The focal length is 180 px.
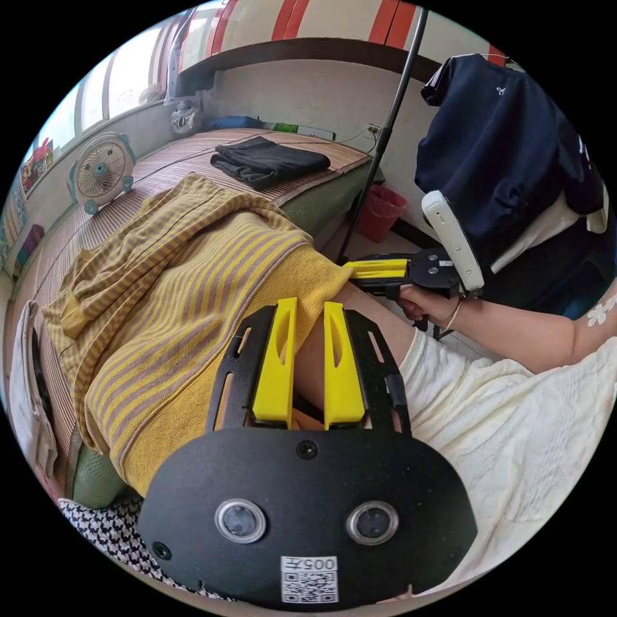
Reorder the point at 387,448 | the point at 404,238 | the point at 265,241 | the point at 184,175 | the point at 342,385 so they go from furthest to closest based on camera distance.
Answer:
the point at 404,238, the point at 184,175, the point at 265,241, the point at 342,385, the point at 387,448

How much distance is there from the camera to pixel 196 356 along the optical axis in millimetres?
180

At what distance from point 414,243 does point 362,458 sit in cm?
170.9

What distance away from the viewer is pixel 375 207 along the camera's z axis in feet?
3.337

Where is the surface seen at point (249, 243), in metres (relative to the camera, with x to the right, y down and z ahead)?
(-0.086, -0.096, 0.232)

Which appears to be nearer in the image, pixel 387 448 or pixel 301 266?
pixel 387 448

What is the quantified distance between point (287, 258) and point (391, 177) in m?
1.339

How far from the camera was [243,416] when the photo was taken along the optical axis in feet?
0.197

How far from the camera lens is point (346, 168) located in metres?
0.626

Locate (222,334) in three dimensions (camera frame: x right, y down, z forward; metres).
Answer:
(-0.103, 0.025, 0.196)

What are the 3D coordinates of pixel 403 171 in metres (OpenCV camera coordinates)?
(0.638, -0.971, 0.920)

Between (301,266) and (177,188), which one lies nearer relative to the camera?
(301,266)

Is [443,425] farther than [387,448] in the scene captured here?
Yes

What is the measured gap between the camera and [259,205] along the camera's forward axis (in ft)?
1.158

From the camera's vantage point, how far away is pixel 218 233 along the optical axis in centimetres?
30.9

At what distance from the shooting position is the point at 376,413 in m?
0.062

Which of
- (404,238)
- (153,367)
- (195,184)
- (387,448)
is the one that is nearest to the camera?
(387,448)

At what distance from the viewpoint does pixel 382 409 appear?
6.4cm

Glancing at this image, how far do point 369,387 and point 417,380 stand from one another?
16.9cm

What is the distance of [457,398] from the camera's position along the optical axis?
17.8 centimetres

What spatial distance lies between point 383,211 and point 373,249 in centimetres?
27.6

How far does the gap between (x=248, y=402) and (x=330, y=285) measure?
0.168 meters

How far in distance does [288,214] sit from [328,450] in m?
0.480
